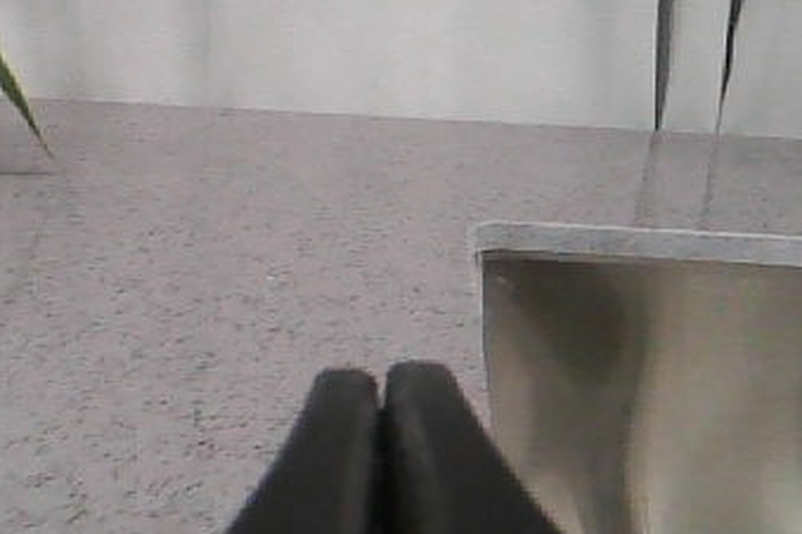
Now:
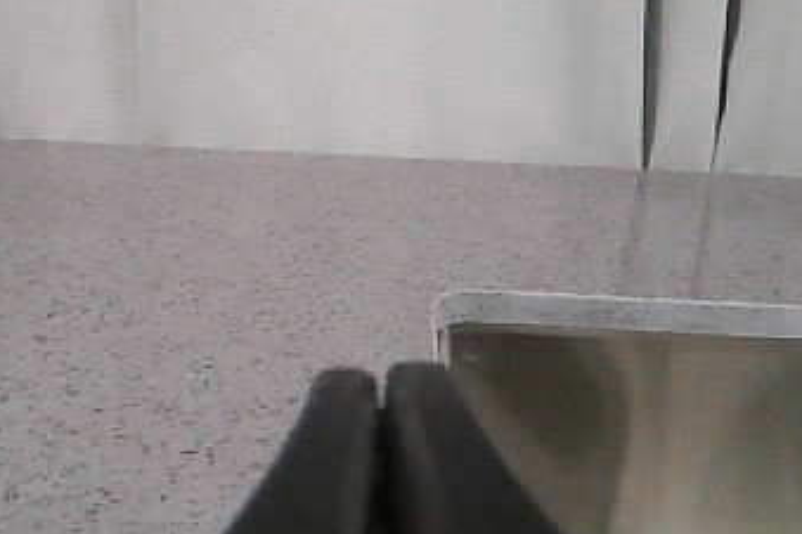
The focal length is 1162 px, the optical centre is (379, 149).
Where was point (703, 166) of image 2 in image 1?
[709, 128]
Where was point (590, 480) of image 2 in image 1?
[603, 387]
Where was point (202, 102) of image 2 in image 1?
[265, 68]
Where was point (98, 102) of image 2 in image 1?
[174, 68]
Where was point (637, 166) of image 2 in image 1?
[650, 128]
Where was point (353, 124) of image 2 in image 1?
[398, 88]
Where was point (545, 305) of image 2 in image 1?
[565, 234]
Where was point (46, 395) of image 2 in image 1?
[153, 288]
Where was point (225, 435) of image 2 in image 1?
[301, 318]
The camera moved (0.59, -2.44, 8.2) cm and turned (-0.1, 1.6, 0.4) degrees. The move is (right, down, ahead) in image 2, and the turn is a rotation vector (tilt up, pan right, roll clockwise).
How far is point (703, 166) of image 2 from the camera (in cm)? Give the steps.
Match in image 1: (709, 128)
Lens distortion: small
Without the rotation = (709, 128) rotated by (0.1, -1.6, -0.4) degrees = (674, 124)
Disparity in y = 124 - 166 = -42 px
Pixels from centre = 124 - 149 = -25 px
Depth = (focal length * move down - pixels from centre * move ahead) / disparity = (1162 * (-2.44) - (-25) * 8.2) / (-42) = (-2835.28 - (-205)) / (-42) = -2630.28 / (-42) = 62.6 cm
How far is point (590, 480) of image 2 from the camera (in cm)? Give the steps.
Match in image 1: (603, 387)
Lens distortion: small
Without the rotation = (603, 387) rotated by (0.1, -1.6, -0.4) degrees = (571, 382)
Disparity in y = 382 - 480 = -98 px
Pixels from centre = 382 - 149 = 233 px
Depth = (focal length * move down - pixels from centre * move ahead) / disparity = (1162 * (-2.44) - 233 * 8.2) / (-98) = (-2835.28 - 1910.6) / (-98) = -4745.88 / (-98) = 48.4 cm
